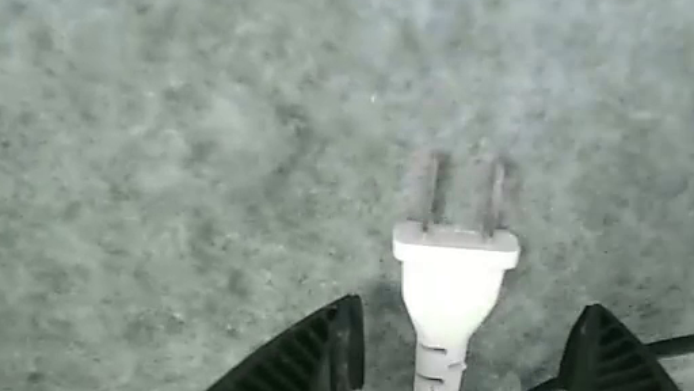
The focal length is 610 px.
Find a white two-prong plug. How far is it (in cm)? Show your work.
Location: (453, 266)
Edge pixels: (403, 287), (505, 272)
Span in pixels = √((505 − 403)² + (287 − 272)²) = 103 px
True span ≈ 2.0 cm
Distance from the camera = focal length × true span ÷ span in pixels = 610 × 2.0 ÷ 103 = 11.8 cm
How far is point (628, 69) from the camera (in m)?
0.115
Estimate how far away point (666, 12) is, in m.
0.110
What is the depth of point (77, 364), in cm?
14.0
